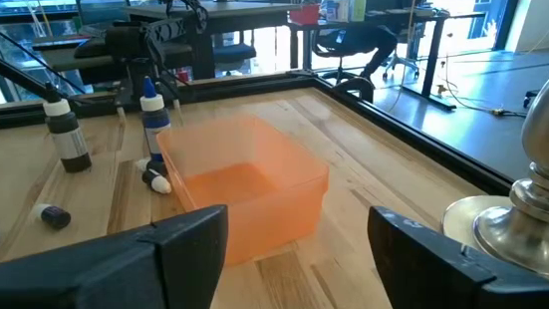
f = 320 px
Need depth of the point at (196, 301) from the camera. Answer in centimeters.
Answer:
It's 7.5 centimeters away.
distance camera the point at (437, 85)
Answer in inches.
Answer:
Depth: 125.4 inches.
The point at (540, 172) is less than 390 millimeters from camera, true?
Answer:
yes
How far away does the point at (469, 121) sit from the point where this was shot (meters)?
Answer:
I'd say 2.562 meters.
